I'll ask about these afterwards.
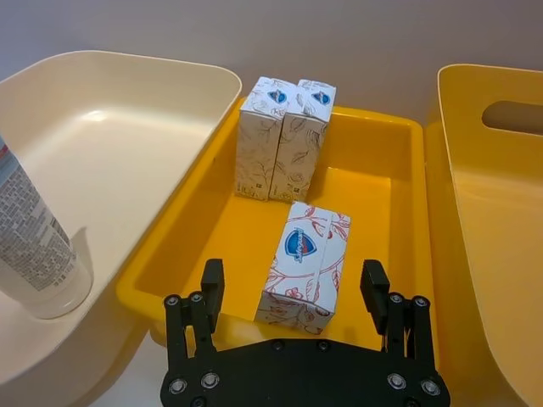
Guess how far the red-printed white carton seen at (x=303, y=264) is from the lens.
16.4 centimetres.
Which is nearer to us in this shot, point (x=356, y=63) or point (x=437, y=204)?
Point (x=437, y=204).
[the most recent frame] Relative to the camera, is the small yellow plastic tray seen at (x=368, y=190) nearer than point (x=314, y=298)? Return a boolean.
False
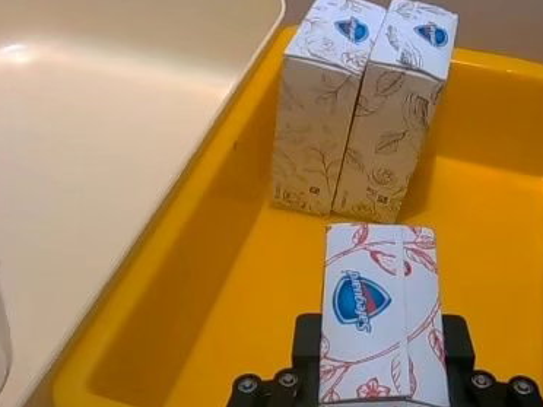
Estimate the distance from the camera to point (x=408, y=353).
14.9 centimetres.
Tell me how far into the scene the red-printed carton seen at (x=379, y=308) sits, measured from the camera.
15.6 centimetres.
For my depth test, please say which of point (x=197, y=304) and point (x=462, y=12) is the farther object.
Point (x=462, y=12).
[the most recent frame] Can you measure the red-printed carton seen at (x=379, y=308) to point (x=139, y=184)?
22.6 centimetres.
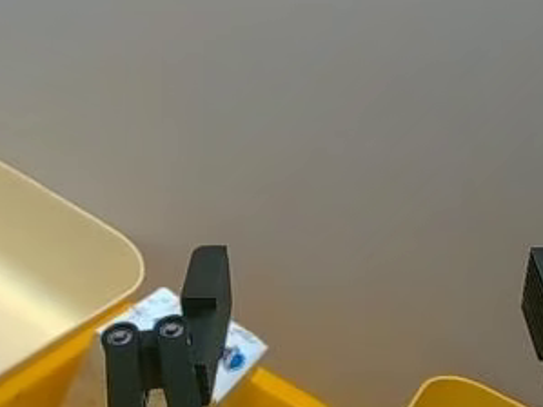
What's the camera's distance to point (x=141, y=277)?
47.0 centimetres.
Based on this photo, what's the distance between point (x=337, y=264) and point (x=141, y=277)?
12.6 centimetres.
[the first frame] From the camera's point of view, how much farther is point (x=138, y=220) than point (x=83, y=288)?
6.4 centimetres.
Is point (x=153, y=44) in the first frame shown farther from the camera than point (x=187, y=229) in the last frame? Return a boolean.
False
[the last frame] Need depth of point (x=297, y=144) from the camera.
43.0 centimetres.
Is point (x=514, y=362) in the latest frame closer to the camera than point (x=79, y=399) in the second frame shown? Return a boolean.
False
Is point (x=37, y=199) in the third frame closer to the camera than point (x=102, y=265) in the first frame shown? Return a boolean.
False
